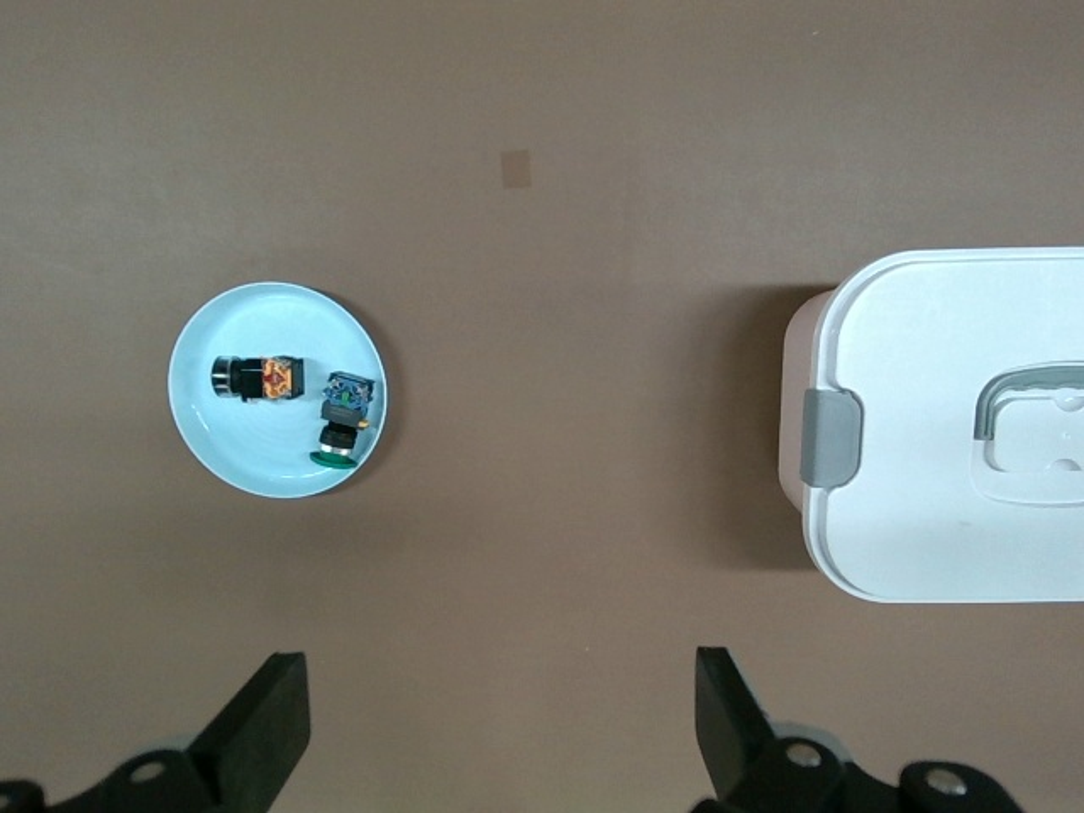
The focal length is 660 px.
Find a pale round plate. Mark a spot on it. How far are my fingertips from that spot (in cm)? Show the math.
Where the fingertips would meet: pixel (506, 661), depth ≈ 16.4 cm
Pale round plate: pixel (254, 444), depth ≈ 57.9 cm
Forward = object depth - fingertip depth = 57.9 - 16.4 = 41.5 cm
Right of the fingertips ≈ -24.9 cm
Down from the fingertips ≈ -3.5 cm
Distance = √(forward² + right² + down²) = √(41.5² + (-24.9)² + (-3.5)²) = 48.5 cm
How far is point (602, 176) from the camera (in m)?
0.545
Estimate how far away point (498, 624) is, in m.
0.610
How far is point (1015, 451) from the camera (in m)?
0.425
